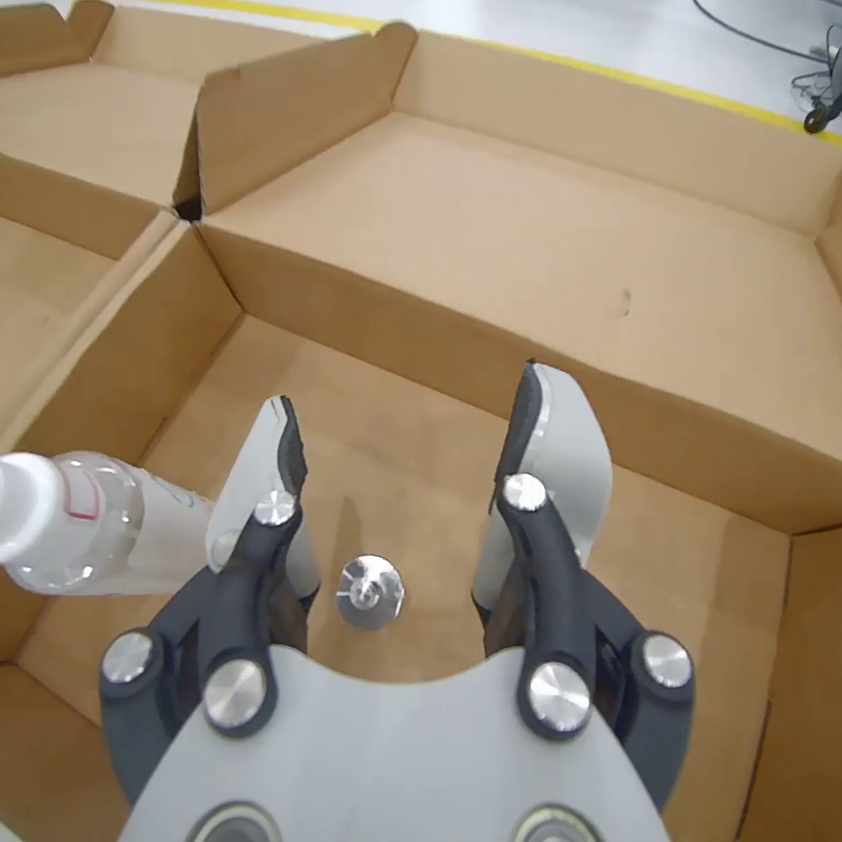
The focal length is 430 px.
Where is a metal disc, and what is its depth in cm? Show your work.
Position in the image: (371, 591)
Edges: (361, 628), (380, 557)
Apparent size = √((380 - 361)² + (628 - 557)²) = 73 px
Physical size ≈ 2.4 cm
Depth = focal length × physical size / apparent size = 430 × 2.4 / 73 = 14.1 cm
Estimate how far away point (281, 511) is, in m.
0.09
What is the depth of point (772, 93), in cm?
134.8
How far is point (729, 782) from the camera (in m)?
0.16
